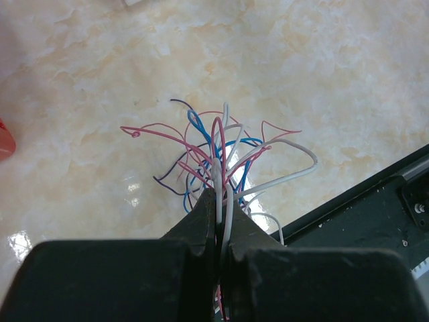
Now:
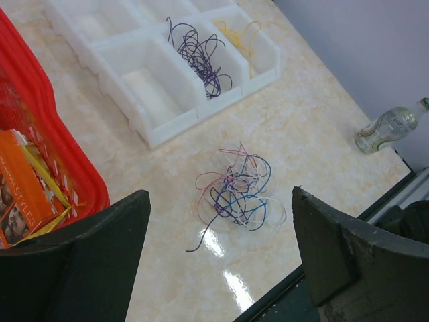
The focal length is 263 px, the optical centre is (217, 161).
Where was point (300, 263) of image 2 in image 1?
[330, 198]
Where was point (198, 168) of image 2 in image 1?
[203, 48]
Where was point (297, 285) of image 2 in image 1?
[320, 225]
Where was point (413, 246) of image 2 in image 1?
on the gripper
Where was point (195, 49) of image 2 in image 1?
out of view
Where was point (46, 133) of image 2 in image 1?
out of view
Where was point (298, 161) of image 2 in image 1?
[355, 57]
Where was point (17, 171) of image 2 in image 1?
out of view
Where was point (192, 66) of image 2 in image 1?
out of view
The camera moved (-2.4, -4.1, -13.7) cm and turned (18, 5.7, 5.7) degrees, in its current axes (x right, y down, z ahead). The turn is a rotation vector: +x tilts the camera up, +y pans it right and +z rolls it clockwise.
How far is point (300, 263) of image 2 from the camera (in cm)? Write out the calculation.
Match in image 1: (330, 198)
Lens distortion: small
Without the rotation = (330, 198) rotated by (-18, -5.7, -5.7) degrees = (316, 274)
Shift in x = 316 − 300 = 16 px
Pixels from centre = 316 − 217 = 99 px
Depth = (focal length × move right − pixels from centre × move ahead) / shift = (263 × (-2.4) − 99 × (-13.7)) / 16 = (-631.2 − (-1356.3)) / 16 = 725.1 / 16 = 45.3 cm
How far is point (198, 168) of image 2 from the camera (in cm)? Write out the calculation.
Match in image 1: (203, 48)
Lens distortion: small
Without the rotation = (203, 48) rotated by (-18, -5.7, -5.7) degrees = (172, 139)
Shift in y = 139 − 168 = -29 px
Pixels from centre = 139 − 161 = -22 px
Depth = (focal length × move down − pixels from centre × move ahead) / shift = (263 × (-4.1) − (-22) × (-13.7)) / (-29) = (-1078.3 − 301.4) / (-29) = -1379.7 / (-29) = 47.6 cm
